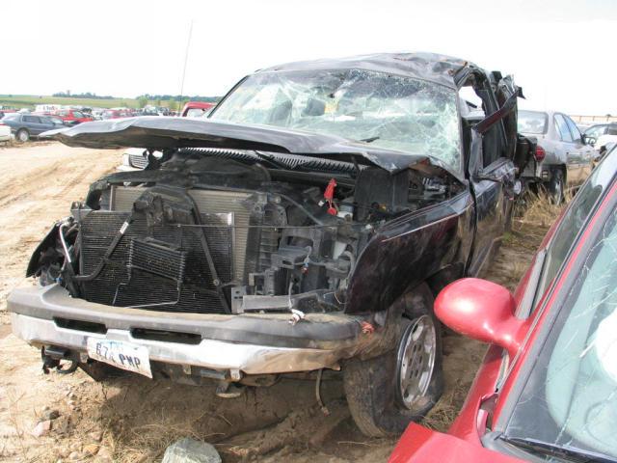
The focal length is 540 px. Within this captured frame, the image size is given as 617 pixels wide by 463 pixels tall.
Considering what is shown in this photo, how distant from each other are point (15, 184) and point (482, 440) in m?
12.0

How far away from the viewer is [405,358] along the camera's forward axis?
2.82 meters

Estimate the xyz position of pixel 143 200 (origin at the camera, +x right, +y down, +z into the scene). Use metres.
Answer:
(-0.86, -0.16, 2.82)

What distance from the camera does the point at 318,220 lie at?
9.03 feet

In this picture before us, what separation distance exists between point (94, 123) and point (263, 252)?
1190mm

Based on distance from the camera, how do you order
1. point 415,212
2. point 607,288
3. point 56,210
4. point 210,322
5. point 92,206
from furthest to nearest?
1. point 56,210
2. point 92,206
3. point 415,212
4. point 210,322
5. point 607,288

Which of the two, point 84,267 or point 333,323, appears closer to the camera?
point 333,323

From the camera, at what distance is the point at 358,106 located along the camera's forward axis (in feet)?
12.5

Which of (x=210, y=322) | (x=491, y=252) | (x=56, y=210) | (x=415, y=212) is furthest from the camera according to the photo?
(x=56, y=210)

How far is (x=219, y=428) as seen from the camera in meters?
3.03

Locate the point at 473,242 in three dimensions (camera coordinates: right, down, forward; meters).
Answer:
(1.09, 0.07, 3.55)

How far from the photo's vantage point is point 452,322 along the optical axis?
161cm

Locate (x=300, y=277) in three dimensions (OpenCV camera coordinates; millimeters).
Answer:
(-40, 225, 2654)

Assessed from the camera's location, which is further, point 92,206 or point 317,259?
point 92,206

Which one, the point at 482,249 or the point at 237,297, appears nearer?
the point at 237,297

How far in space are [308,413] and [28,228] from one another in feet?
19.4

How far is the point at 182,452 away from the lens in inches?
102

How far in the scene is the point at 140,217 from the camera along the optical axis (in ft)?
9.46

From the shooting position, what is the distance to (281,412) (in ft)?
10.5

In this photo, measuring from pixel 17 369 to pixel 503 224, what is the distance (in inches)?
154

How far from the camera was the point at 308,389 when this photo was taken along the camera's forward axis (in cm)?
340

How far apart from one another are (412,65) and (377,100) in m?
0.47

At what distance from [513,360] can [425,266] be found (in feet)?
4.85
